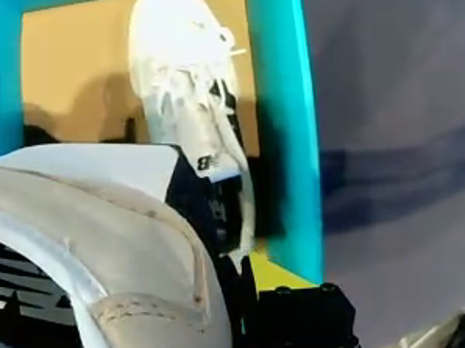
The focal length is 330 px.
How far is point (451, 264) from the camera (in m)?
0.459
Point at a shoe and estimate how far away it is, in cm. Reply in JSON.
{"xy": [183, 75], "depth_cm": 28.1}
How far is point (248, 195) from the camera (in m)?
0.296
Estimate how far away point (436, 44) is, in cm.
43.1
